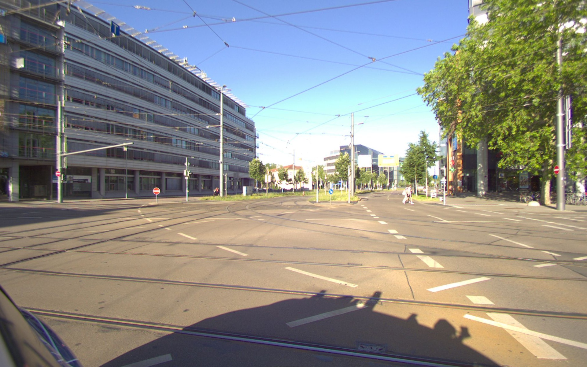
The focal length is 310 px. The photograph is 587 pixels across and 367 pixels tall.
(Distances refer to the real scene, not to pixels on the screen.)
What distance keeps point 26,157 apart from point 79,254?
3863cm

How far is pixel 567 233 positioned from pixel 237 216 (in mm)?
15838

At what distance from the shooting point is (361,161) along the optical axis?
59.4m

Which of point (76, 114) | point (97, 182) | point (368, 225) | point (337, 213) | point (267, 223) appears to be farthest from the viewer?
point (97, 182)

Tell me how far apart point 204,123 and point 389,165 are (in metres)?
40.0

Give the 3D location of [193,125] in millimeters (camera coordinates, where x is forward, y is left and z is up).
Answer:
(62604, 19654, 11392)

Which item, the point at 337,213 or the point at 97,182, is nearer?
the point at 337,213

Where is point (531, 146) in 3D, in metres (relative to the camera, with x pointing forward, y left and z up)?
(26.24, -20.89, 3.01)

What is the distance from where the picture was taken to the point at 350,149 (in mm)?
35378

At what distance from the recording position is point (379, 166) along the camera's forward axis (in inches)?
2295

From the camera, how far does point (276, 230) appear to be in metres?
12.5

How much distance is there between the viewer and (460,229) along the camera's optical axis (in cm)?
1228

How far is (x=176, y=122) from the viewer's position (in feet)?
189

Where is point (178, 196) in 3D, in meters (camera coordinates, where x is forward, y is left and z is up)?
(58.68, 21.28, -2.63)

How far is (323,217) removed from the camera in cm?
1803

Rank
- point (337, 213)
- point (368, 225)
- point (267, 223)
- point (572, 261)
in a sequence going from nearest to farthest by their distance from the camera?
point (572, 261) < point (368, 225) < point (267, 223) < point (337, 213)

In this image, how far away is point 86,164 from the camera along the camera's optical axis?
1602 inches

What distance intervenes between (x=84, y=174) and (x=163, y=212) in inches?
1080

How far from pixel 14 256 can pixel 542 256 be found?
41.5 ft

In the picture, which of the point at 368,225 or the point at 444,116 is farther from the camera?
the point at 444,116

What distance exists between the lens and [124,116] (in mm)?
46334

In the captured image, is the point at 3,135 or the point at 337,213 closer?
the point at 337,213

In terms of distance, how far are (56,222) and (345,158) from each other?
3604 cm
